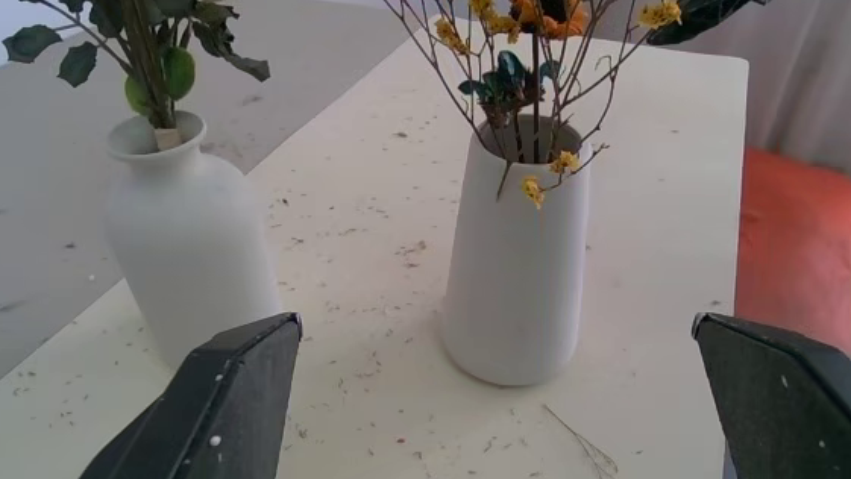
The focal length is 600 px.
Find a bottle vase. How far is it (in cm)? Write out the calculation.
Position in the image: (188, 250)
Opposite edges: (116, 260), (254, 194)
Size in the image = sqrt((254 - 116)^2 + (260 - 194)^2) = 153 px
True size: about 7.4 cm
Depth = focal length * true size / size in the image = 600 * 7.4 / 153 = 29.0 cm
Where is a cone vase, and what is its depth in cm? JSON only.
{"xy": [516, 272], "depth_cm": 29.1}
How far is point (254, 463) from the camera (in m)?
0.079
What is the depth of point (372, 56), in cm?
68.9
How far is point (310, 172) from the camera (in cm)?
50.8
